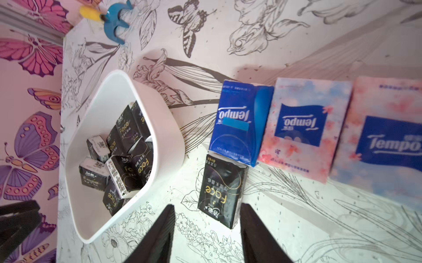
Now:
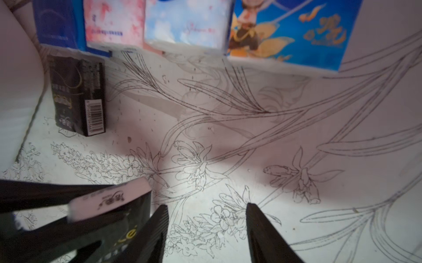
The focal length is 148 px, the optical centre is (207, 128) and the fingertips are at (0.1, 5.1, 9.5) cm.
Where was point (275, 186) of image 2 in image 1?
out of view
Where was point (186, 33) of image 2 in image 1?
[393, 193]
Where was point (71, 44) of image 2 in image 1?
[245, 161]
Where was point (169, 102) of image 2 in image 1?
[321, 216]
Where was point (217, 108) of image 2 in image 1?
[387, 241]
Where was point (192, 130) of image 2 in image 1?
[349, 252]
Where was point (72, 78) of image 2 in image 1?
[233, 181]
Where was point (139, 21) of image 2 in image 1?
[328, 165]
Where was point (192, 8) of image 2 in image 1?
[405, 179]
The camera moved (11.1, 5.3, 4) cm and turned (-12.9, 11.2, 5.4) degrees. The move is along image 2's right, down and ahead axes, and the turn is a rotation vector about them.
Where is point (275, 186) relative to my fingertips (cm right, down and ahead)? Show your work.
Same point in image 1: out of view, so can't triangulate
Estimated depth ≈ 11.0 cm
Right of the camera ≈ 5.0 cm
Down from the camera ≈ 4.0 cm
Offset = (right, down, depth) − fingertips = (5.0, 4.0, 11.0) − (0.1, 5.1, 9.5) = (4.9, -1.1, 1.5) cm
Between the fingers? no
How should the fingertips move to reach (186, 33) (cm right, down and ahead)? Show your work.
Same point in image 1: (393, 193)
Lens distortion: small
With the camera's turn undone = (393, 193) rotated by (12.9, -11.2, -5.4) degrees = (329, 136)
Parallax in x = 329 − 186 = 143 px
Pixels from centre = 329 − 207 = 122 px
Depth = (focal length × move right − pixels from centre × move ahead) ÷ parallax = (148 × 11.1 − 122 × 4) ÷ 143 = (1642.8 − 488) ÷ 143 = 1154.8 ÷ 143 = 8.1 cm
Right of the camera ≈ -1.1 cm
Down from the camera ≈ -4.9 cm
Offset = (right, down, depth) − fingertips = (-1.1, -4.9, 8.1) − (0.1, 5.1, 9.5) = (-1.2, -10.0, -1.4) cm
Between the fingers? no
